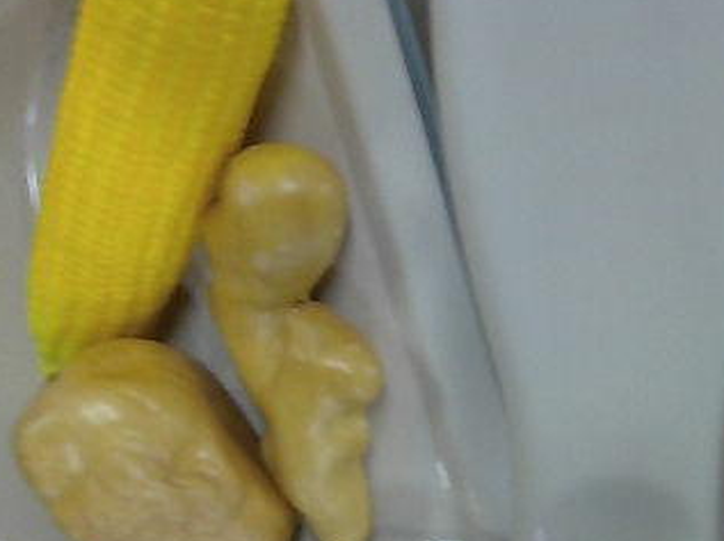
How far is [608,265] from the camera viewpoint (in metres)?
0.141

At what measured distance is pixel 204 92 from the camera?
30.3 centimetres

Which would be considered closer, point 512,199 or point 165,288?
point 512,199

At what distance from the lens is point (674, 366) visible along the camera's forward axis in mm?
142

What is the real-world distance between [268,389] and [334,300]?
38 mm

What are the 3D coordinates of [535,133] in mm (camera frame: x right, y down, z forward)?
(23, -18, 138)

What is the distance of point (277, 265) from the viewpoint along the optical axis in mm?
322

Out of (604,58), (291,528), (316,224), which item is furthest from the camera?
(291,528)

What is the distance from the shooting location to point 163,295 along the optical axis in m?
0.342

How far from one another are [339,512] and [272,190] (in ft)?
0.346

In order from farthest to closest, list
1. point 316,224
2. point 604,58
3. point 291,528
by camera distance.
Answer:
point 291,528 > point 316,224 > point 604,58

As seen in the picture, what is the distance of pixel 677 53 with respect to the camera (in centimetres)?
13.3

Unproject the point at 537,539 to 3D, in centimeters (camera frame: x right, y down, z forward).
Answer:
(2.5, 3.8, 14.7)

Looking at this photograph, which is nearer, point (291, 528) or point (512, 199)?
point (512, 199)

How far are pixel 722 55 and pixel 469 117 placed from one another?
34mm

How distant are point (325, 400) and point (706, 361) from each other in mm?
196

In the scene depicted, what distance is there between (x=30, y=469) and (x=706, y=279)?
25.4cm

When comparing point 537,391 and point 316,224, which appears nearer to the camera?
point 537,391

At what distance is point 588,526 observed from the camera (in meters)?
0.145

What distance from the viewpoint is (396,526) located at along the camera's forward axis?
1.229 ft

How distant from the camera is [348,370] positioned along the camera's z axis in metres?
0.329

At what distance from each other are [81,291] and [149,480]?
61mm

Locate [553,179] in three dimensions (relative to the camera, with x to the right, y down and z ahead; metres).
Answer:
(0.026, -0.012, 0.139)
